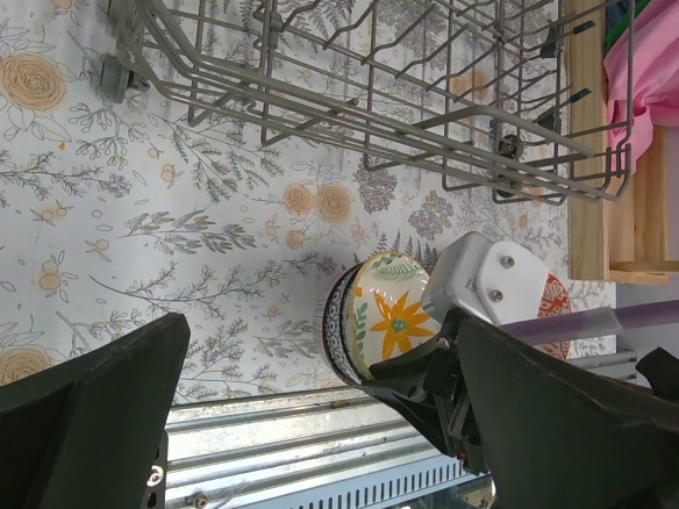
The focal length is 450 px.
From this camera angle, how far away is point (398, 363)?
1.033 feet

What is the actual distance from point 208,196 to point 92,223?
9.2 centimetres

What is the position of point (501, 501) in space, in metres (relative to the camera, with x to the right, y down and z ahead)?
(0.036, 0.055, 0.100)

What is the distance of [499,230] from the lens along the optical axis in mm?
607

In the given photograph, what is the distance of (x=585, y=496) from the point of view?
70 mm

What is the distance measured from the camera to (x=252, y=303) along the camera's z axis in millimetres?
398

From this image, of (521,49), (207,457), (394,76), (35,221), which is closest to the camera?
(35,221)

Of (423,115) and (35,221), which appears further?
(423,115)

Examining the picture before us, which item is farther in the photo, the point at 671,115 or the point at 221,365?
the point at 671,115

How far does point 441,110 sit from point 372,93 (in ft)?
0.36

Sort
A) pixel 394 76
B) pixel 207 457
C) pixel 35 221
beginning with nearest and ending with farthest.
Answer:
1. pixel 35 221
2. pixel 207 457
3. pixel 394 76

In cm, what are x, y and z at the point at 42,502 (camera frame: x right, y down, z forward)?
(-4.6, 3.9, 6.9)

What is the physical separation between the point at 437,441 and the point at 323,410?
0.16 meters

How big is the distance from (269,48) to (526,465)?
0.40 m

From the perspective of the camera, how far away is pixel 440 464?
1.716 feet

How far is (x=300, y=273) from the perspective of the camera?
0.43 m

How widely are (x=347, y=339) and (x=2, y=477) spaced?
0.29 meters

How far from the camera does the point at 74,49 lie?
1.059ft

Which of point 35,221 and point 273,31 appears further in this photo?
point 273,31

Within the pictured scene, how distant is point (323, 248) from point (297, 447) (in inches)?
7.46

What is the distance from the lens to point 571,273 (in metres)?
0.71

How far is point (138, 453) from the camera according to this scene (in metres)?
0.10

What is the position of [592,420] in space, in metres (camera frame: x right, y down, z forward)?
(0.037, 0.024, 0.067)
